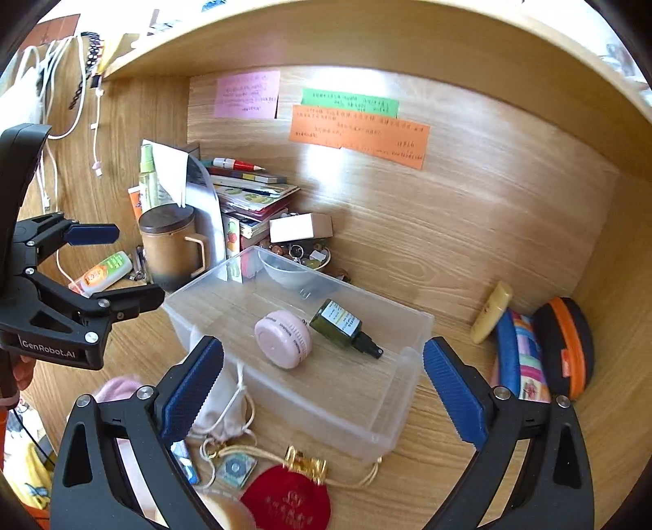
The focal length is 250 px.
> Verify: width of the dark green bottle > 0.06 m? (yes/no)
no
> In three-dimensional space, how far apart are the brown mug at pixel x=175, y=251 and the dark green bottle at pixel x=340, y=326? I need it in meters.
0.247 m
